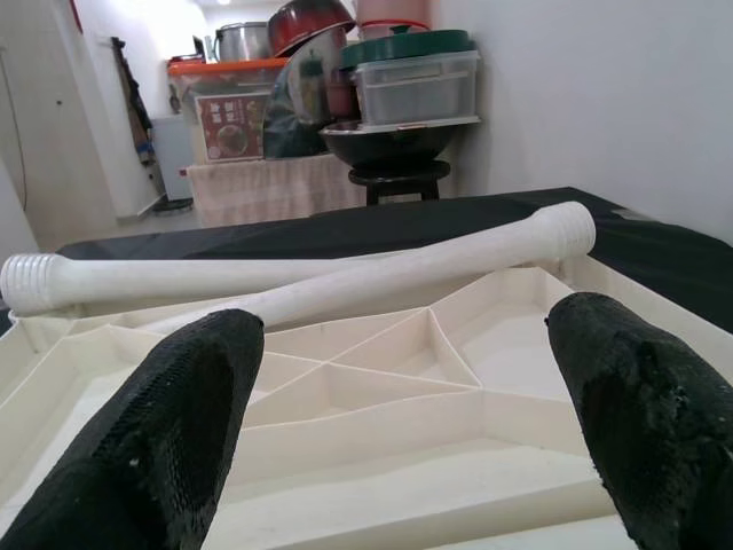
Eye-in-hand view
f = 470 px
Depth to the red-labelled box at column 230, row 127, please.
Approximately 1.346 m.
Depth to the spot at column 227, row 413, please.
Approximately 0.082 m.
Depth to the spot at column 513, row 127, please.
Approximately 0.956 m.
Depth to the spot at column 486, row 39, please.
Approximately 1.036 m.
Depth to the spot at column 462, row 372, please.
Approximately 0.286 m.
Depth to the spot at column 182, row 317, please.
Approximately 0.367 m.
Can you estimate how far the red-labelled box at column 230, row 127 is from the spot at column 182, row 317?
Close to 1.107 m.
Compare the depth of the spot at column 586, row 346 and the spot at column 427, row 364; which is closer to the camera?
The spot at column 586, row 346 is closest.
